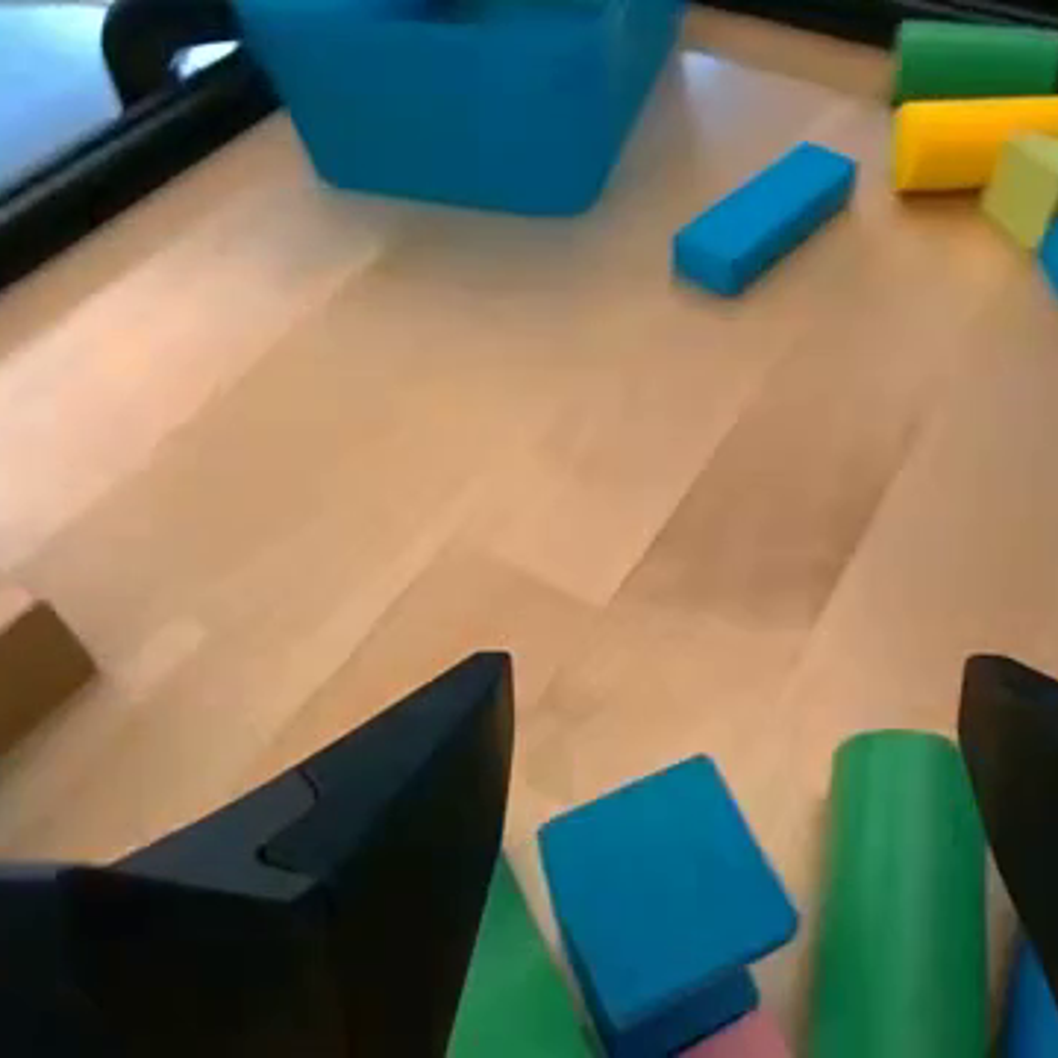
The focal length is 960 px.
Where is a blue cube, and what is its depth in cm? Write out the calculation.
Pixel: (665, 880)
Edges: (568, 957), (772, 866)
Span in pixels = √((772 − 568)² + (957 − 866)²) = 223 px
Actual span ≈ 3.2 cm
Depth = focal length × actual span ÷ span in pixels = 960 × 3.2 ÷ 223 = 13.8 cm
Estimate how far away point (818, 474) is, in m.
0.26
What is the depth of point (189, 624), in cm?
23.5
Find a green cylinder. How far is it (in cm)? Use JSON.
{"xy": [900, 880], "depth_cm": 16.8}
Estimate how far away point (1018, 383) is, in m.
0.28
